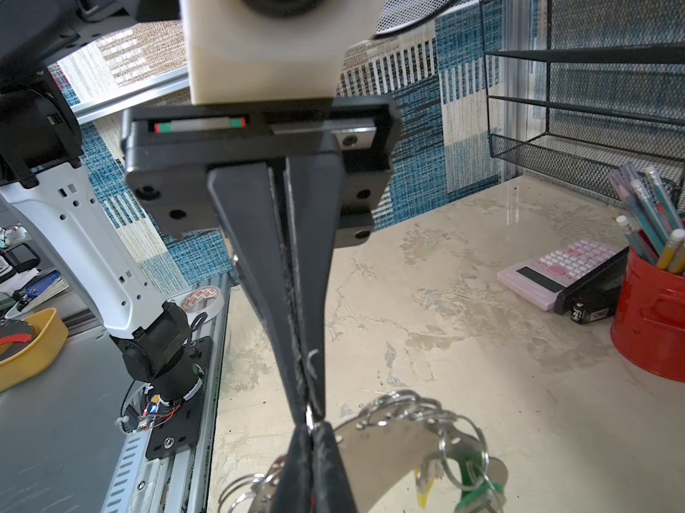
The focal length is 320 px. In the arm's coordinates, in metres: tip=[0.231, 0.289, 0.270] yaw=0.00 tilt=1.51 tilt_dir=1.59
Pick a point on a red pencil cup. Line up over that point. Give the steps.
Red pencil cup: pixel (683, 318)
Where the gripper would land: below the picture
Error right in the picture ≈ 0.287 m
Error up in the picture ≈ 0.150 m
Picture right, in the arm's axes = (cos(yaw), sin(yaw)) = (cos(0.00), sin(0.00)) = (1.000, 0.000)
Picture up, in the arm's axes = (-sin(yaw), cos(yaw)) = (0.000, 1.000)
Move = error right * picture right + error up * picture up = 0.287 * (1.000, 0.000) + 0.150 * (0.000, 1.000) = (0.287, 0.150) m
Target = tip + move = (0.231, 0.289) + (0.287, 0.150) = (0.518, 0.439) m
Distance to move = sqrt(0.287^2 + 0.150^2) = 0.324 m
Lined up before moving (within 0.02 m)? 0.324 >= 0.02, so no
